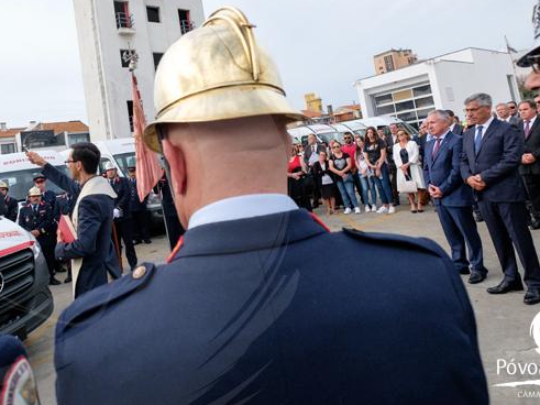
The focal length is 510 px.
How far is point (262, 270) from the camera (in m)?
1.376
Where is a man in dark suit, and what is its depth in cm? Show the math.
Pixel: (500, 195)
Edge pixels: (476, 94), (527, 303)
Size in the image = √((527 - 476)² + (303 - 94)²) = 215 px
True size ≈ 176.0 cm
Depth = focal length · true size / size in the image = 510 · 176.0 / 215 = 417.5 cm
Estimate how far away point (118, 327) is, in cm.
137.8
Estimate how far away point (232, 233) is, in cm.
142.3
